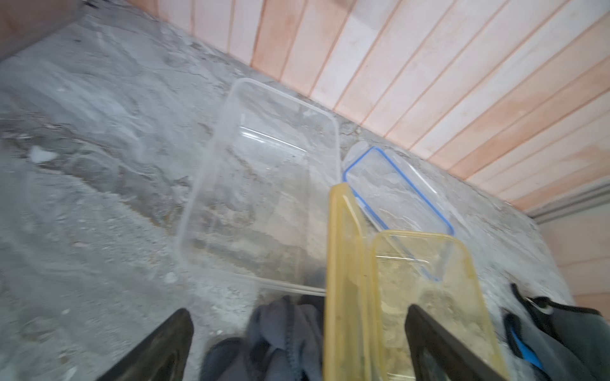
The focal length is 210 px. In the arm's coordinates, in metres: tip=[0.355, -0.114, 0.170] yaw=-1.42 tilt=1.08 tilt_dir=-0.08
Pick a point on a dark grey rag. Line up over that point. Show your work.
Dark grey rag: at (278, 352)
Going straight down, the gripper lands at: (238, 329)
Error right in the picture ≈ 0.033 m
Error up in the picture ≈ -0.017 m
Picture right, in the arm's axes = (cos(yaw), sin(yaw)) = (cos(-1.42), sin(-1.42)) = (0.150, -0.989)
Picture up, in the arm's axes = (-sin(yaw), cos(yaw)) = (0.989, 0.150)
Move = error right * picture right + error up * picture up = 0.033 * (0.150, -0.989) + (-0.017) * (0.989, 0.150) = (-0.012, -0.035) m
Goal = tip + move = (0.355, -0.114) + (-0.012, -0.035) = (0.343, -0.149) m
Length of the move = sqrt((-0.012)^2 + (-0.035)^2) = 0.037 m
Lined up to begin with (within 0.02 m)? 0.037 >= 0.02, so no
